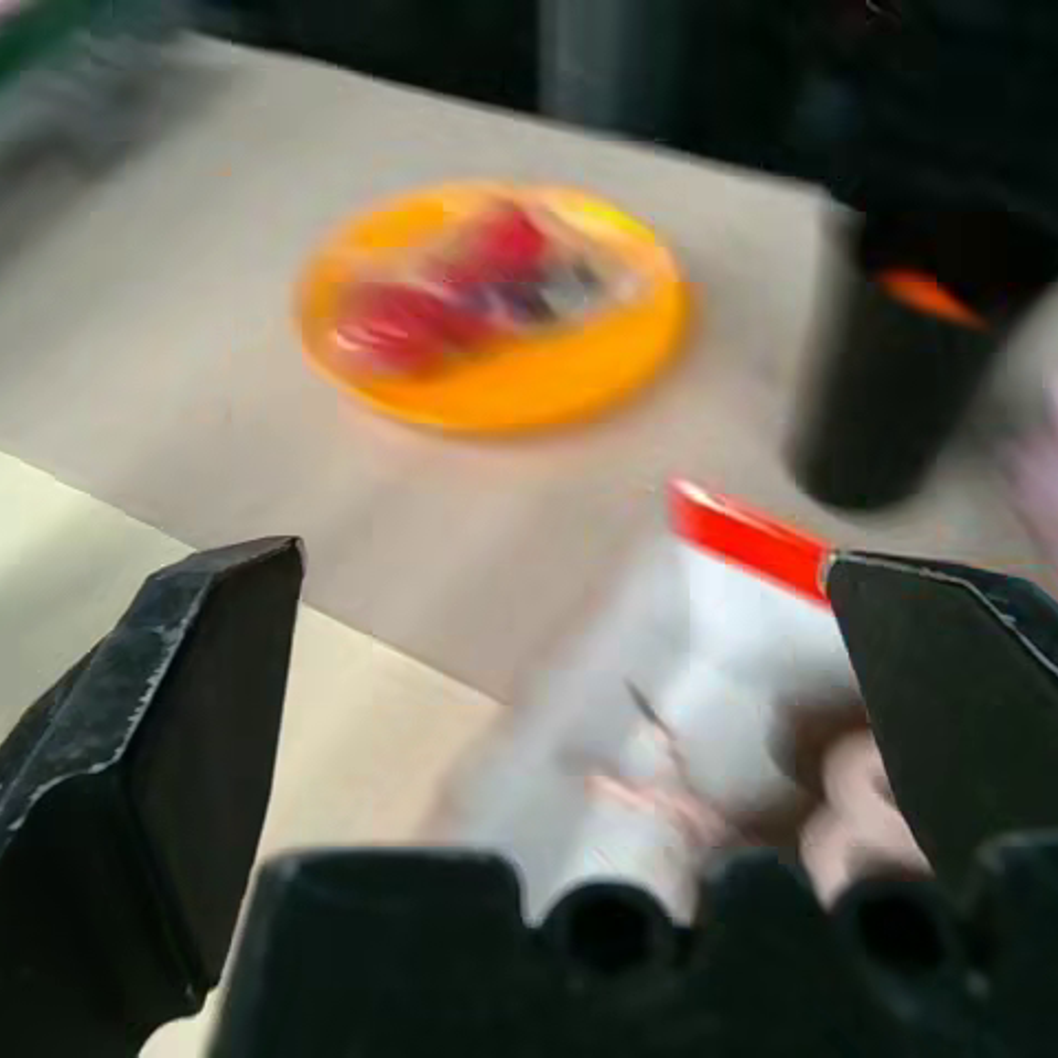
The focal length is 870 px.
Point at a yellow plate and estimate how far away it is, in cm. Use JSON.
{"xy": [549, 380], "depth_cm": 40.3}
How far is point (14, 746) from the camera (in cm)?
6.1
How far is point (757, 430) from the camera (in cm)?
38.1
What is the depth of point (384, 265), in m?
0.455
